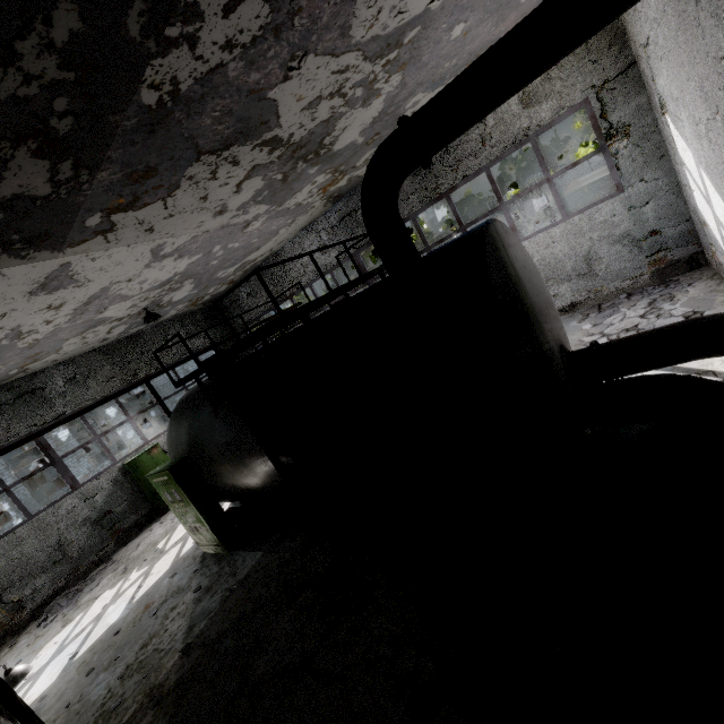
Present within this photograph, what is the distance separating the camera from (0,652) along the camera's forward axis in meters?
10.2

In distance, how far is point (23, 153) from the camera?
13.2 ft

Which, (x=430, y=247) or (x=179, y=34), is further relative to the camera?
(x=430, y=247)

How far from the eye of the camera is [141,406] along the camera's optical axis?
38.4 m

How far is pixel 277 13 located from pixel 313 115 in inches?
102

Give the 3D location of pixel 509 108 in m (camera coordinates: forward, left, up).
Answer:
(9.69, -3.95, 6.80)

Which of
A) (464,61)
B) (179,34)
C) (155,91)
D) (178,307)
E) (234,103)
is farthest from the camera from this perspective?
(178,307)

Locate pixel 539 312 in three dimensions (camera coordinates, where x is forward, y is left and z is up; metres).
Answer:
(5.50, -2.69, 0.75)

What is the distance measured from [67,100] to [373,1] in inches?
153

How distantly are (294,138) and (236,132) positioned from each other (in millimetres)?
1532

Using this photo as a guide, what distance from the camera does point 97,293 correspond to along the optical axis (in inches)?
358

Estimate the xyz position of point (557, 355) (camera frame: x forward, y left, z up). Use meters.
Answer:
(5.55, -2.99, 0.10)

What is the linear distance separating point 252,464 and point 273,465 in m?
0.76

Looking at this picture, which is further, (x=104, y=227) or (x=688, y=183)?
(x=688, y=183)

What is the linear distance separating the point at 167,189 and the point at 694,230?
11946mm

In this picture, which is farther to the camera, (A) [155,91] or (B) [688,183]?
(B) [688,183]

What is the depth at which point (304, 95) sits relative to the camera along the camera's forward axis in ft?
19.2

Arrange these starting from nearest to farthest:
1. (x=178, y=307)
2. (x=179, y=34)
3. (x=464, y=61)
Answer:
(x=179, y=34), (x=464, y=61), (x=178, y=307)

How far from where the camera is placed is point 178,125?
16.2ft

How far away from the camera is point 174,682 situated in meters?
5.57

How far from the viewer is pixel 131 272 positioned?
8961mm

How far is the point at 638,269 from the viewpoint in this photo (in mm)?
9867

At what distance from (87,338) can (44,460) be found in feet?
149
